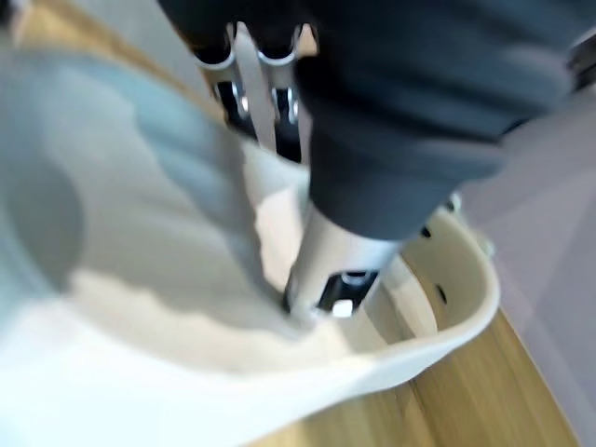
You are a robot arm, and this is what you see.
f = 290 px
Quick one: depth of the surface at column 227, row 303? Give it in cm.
13.5 cm.
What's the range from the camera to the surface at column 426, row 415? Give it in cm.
19.6 cm.
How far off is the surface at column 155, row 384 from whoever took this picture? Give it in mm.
86 mm.
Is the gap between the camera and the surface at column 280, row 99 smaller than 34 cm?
Yes.
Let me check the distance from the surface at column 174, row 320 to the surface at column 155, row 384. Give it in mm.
35 mm.
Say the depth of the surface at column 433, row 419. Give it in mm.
194 mm.
